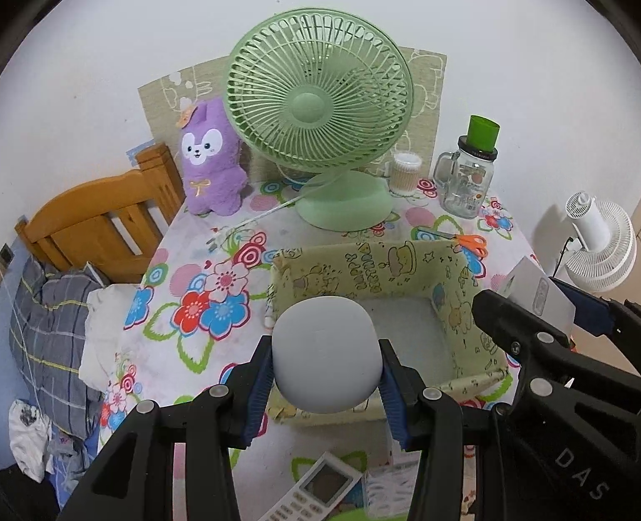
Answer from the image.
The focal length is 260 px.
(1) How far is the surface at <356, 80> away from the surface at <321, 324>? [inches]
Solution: 8.7 in
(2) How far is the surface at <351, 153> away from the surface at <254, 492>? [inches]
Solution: 15.2 in
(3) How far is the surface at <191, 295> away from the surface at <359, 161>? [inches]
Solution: 11.7 in
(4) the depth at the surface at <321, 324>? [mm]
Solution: 107 mm
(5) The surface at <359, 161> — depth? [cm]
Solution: 30.4 cm
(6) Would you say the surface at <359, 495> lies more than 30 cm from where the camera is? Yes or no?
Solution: No
